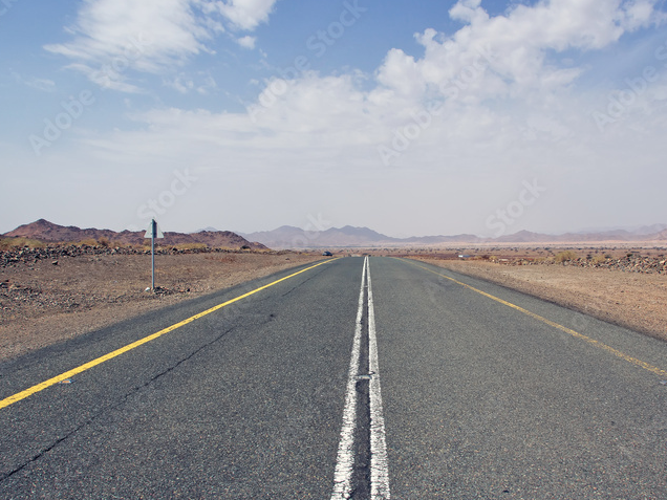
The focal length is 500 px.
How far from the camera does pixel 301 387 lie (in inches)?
211

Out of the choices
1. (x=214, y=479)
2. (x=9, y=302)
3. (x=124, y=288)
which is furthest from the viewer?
(x=124, y=288)

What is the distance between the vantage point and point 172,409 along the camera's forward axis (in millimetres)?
4638

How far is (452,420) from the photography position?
421 centimetres

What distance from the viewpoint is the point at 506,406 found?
15.0 ft

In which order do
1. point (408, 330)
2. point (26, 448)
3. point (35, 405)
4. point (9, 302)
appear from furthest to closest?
point (9, 302) > point (408, 330) > point (35, 405) > point (26, 448)

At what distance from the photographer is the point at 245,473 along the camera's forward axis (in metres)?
3.27

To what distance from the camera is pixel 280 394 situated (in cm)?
508

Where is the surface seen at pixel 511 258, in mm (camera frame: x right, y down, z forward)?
(18976, 990, 51915)

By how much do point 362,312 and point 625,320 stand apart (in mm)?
5603

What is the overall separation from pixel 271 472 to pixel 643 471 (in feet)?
8.23

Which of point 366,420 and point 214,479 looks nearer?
point 214,479

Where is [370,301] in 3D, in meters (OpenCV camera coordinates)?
(1.04, 1.43, 13.47)

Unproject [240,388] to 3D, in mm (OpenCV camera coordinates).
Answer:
(-973, 1480, 5302)

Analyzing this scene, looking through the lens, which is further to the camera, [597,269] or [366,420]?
[597,269]

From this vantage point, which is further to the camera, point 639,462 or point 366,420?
point 366,420

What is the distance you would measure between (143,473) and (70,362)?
3775mm

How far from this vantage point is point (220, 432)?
4.04 meters

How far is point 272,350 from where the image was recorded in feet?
23.5

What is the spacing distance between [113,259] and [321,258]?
36.9 m

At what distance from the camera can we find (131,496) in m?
3.02

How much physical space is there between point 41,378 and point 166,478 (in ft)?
10.7

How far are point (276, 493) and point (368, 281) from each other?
1780 cm
